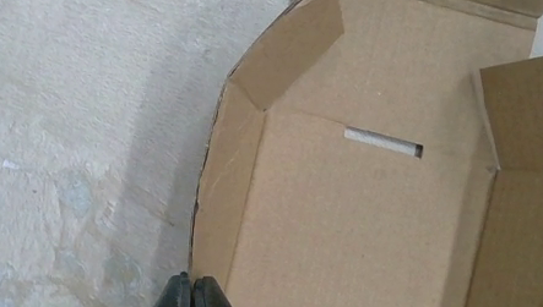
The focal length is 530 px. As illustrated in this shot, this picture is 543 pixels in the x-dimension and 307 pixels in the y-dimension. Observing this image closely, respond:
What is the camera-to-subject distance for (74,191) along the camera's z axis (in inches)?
6.74

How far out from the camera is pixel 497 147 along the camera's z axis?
203mm

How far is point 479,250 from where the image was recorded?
0.659 ft

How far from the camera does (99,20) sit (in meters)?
0.176

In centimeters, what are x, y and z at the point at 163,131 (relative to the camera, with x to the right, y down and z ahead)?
(-3.7, -0.7, 18.0)

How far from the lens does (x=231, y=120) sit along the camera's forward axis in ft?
0.530

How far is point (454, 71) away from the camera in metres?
0.202

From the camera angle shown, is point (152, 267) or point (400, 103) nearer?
point (152, 267)

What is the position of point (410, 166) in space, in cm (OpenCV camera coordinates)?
(4.8, 0.5, 19.8)

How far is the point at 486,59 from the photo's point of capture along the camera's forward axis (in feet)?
0.673

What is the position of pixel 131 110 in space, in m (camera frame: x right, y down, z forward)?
(-0.048, -0.015, 0.177)

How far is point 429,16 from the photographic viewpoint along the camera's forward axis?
7.91 inches

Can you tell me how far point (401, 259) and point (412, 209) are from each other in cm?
1.8

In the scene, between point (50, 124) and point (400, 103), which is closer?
point (50, 124)

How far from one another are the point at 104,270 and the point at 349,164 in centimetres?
9.3

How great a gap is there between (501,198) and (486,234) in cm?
1.4

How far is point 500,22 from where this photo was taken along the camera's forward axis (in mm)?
207

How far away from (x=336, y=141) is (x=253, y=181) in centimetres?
3.3

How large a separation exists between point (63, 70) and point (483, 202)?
0.156m

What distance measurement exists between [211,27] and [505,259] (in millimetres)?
128

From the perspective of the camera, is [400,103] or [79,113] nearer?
[79,113]
